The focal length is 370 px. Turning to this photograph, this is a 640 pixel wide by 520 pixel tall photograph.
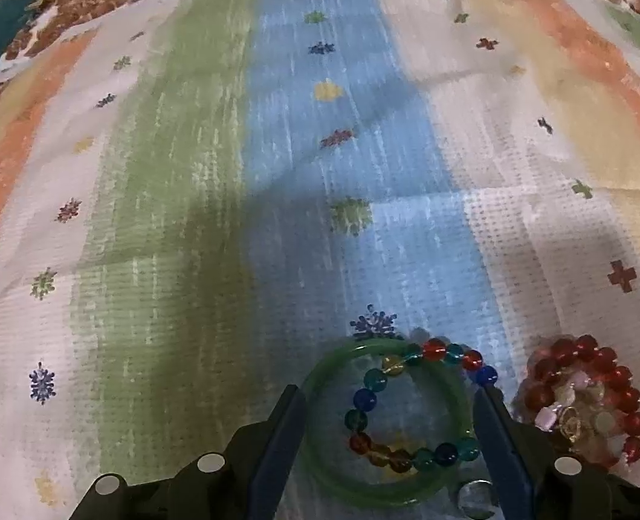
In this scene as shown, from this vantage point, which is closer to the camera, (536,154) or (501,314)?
(501,314)

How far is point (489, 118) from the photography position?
8.43 inches

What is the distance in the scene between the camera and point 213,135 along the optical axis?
0.228m

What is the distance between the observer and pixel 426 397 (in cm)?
14.5

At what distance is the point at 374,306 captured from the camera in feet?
0.544

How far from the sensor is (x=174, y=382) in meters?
0.156

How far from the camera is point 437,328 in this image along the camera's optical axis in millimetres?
158

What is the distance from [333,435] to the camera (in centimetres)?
14.2

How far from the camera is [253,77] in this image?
255mm

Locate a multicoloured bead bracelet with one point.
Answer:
[425, 354]

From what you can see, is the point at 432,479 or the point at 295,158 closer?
the point at 432,479

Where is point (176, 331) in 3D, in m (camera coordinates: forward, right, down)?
(0.168, -0.071, 0.032)

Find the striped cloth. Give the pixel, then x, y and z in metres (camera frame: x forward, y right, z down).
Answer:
(594, 176), at (0.191, 0.176, -0.062)

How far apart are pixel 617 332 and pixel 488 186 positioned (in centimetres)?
10.8

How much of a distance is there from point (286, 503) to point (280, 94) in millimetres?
243

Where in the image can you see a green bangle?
(347, 490)

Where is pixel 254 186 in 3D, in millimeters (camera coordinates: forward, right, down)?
(205, -38, -41)

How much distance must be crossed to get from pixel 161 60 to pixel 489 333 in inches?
13.52

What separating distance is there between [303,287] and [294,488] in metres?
0.090
